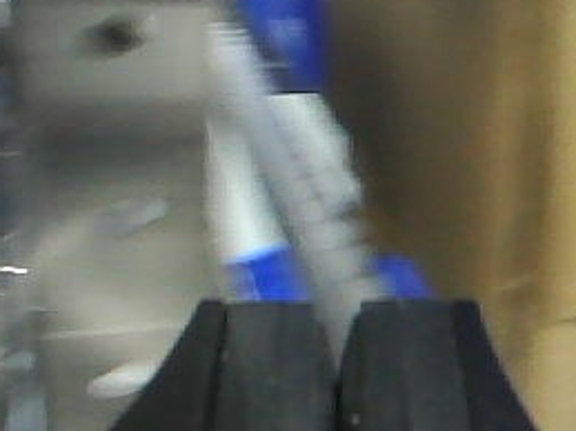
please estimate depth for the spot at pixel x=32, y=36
about 23.7 cm
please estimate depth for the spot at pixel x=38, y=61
about 24.0 cm
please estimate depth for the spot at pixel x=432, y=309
about 10.1 cm
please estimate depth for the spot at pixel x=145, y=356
about 28.2 cm
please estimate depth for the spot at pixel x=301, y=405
about 8.9 cm
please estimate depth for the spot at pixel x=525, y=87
about 32.8 cm
